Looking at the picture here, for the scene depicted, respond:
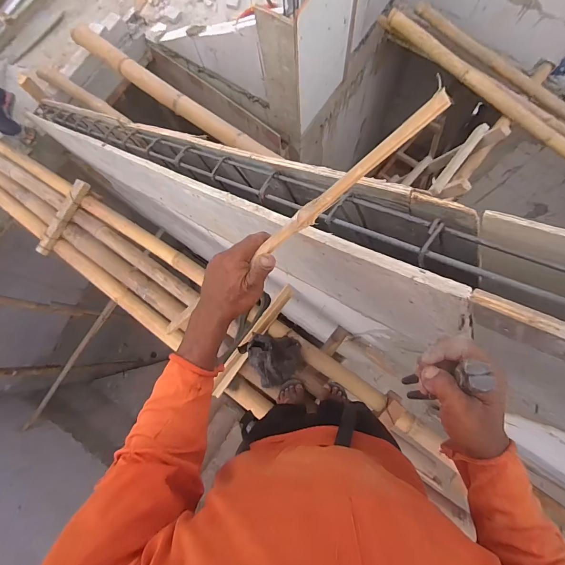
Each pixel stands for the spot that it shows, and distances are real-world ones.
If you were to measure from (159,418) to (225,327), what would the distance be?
0.411ft

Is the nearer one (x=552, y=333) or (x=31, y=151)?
(x=552, y=333)

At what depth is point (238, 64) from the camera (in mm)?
1750

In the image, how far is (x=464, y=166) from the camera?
1.593m

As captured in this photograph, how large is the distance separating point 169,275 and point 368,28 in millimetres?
1678

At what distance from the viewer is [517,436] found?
158.6 cm

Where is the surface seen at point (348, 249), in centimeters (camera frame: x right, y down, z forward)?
(9.5, -4.7, 48.2)

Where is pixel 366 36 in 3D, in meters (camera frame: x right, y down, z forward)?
(0.461, -1.356, 1.863)

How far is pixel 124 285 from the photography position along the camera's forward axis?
150.4 cm

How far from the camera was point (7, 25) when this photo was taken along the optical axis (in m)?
1.975

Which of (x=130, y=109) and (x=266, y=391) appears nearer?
(x=266, y=391)

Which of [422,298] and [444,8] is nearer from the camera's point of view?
[422,298]

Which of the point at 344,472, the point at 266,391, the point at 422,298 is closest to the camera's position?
the point at 344,472

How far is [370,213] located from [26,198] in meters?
1.796

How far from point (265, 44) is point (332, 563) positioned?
5.508 ft

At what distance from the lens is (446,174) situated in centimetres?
153.5

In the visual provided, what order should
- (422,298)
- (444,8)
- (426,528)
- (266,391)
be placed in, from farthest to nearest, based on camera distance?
1. (444,8)
2. (266,391)
3. (422,298)
4. (426,528)

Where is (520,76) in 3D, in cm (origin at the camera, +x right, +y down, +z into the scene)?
(115.3, -99.4, 163.4)

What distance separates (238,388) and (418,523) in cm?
114.6

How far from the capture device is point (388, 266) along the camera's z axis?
0.432m

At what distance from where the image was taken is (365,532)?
238 millimetres

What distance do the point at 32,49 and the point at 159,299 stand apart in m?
1.859

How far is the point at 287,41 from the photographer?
1.325m
